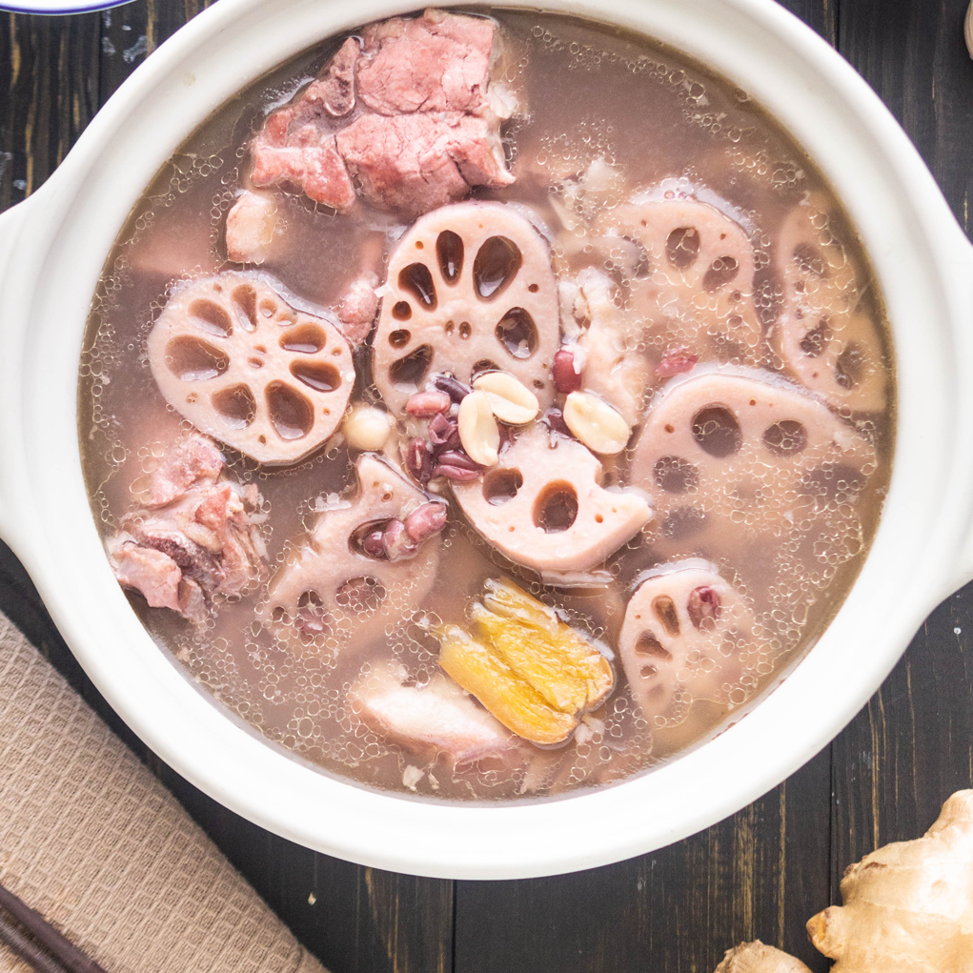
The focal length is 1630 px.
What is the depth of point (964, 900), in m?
0.476
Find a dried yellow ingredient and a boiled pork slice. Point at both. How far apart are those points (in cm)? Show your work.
Dried yellow ingredient: pixel (525, 664), depth ≈ 44.4 cm
Boiled pork slice: pixel (393, 118), depth ≈ 44.1 cm
Difference across the image ≈ 15.2 cm
Depth difference = 44.4 - 44.1 = 0.3 cm
Distance = sqrt(difference across the image^2 + depth difference^2) = sqrt(15.2^2 + 0.3^2) = 15.2 cm
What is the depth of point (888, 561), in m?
0.441
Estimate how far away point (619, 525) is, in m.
0.438
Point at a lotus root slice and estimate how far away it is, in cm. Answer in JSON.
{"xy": [746, 451], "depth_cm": 44.6}
